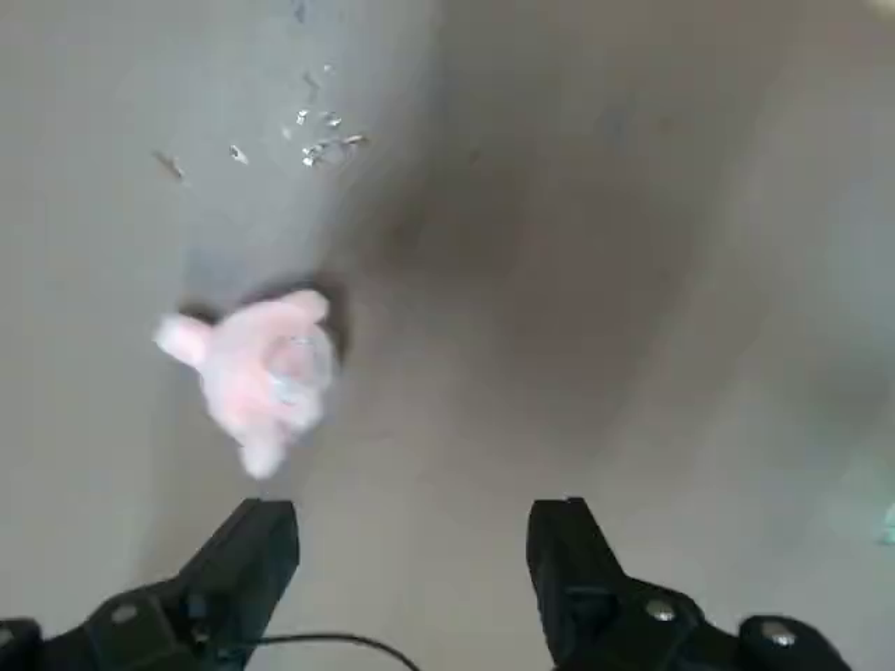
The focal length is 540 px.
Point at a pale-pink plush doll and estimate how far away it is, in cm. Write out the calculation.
Position in the image: (266, 362)
Opposite edges: (207, 403), (318, 325)
Span in pixels = √((318 − 207)² + (403 − 325)²) = 136 px
True span ≈ 7.2 cm
Depth = focal length × true span / span in pixels = 540 × 7.2 / 136 = 28.6 cm
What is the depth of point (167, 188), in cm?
30.5
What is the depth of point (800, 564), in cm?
50.3
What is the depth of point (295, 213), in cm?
32.1
